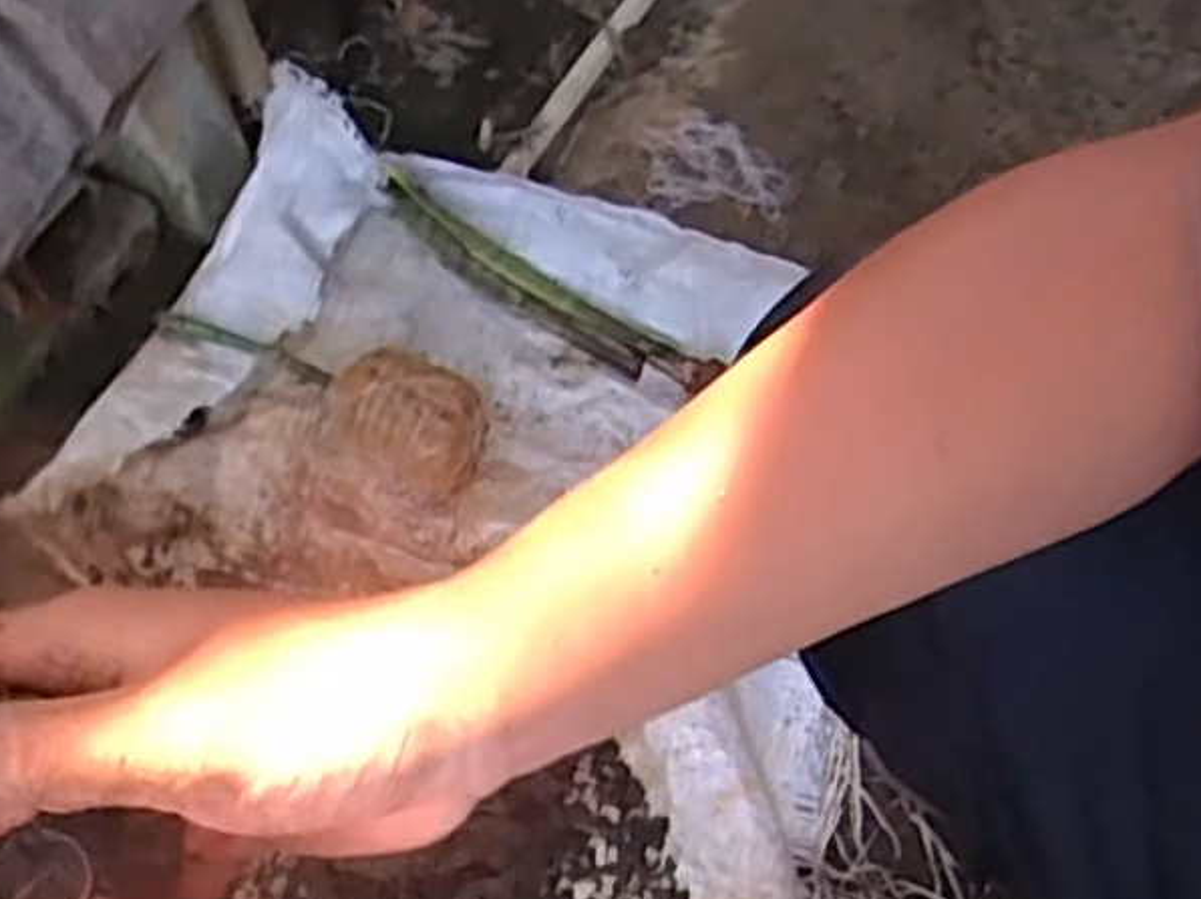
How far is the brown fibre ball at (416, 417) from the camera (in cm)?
86.4
